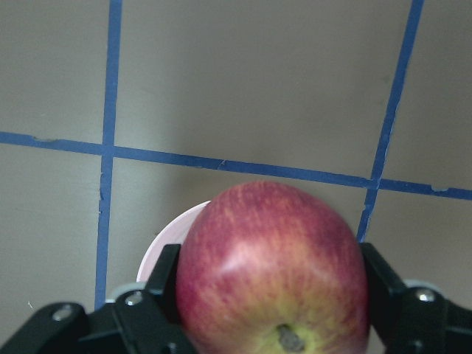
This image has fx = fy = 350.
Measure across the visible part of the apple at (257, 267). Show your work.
Real size ~ 6.8 cm
Edge pixels: (178, 267), (363, 267)
Apparent size = 363 - 178 = 185 px
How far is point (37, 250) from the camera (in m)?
0.317
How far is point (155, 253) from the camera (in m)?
0.294
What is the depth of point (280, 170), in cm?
30.7
